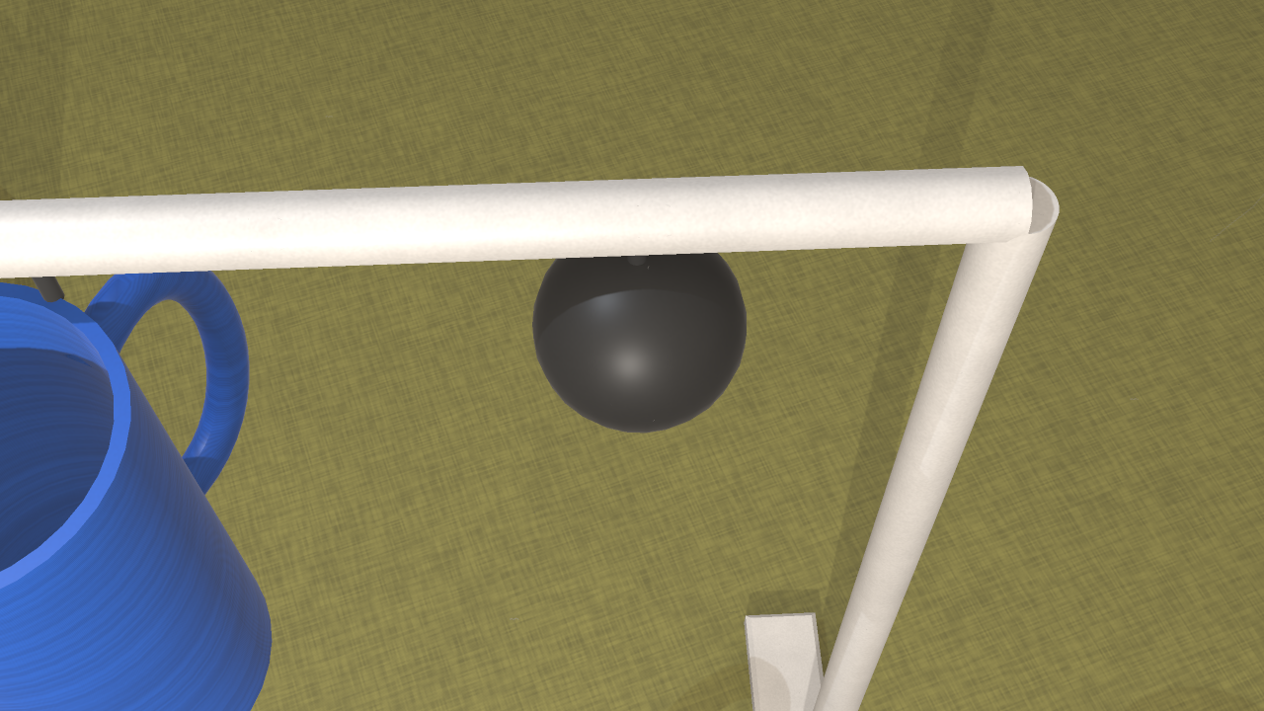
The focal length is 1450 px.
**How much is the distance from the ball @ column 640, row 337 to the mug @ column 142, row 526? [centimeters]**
Roughly 9.8 centimeters

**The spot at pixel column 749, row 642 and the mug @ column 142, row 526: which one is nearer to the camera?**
The mug @ column 142, row 526

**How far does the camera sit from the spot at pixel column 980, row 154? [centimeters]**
Roughly 77.9 centimeters

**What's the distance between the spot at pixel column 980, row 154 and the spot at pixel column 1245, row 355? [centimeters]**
Roughly 17.1 centimeters

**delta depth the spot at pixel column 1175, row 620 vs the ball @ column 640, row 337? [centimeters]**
Roughly 36.4 centimeters

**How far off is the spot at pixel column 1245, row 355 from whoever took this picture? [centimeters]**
Roughly 70.9 centimeters

